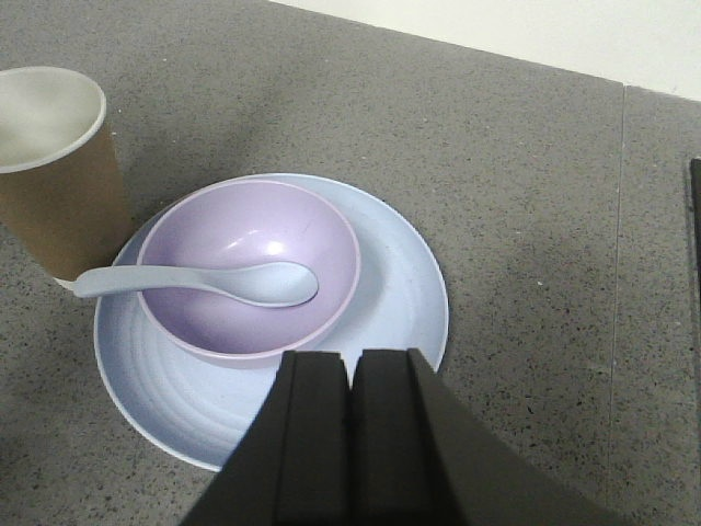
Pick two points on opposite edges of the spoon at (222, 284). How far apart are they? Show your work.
True size ≈ 15.0 cm
Endpoints: (72, 284), (318, 284)
Apparent size = 318 - 72 = 246 px
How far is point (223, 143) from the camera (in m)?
0.48
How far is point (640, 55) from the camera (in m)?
0.55
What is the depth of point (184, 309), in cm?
34.5
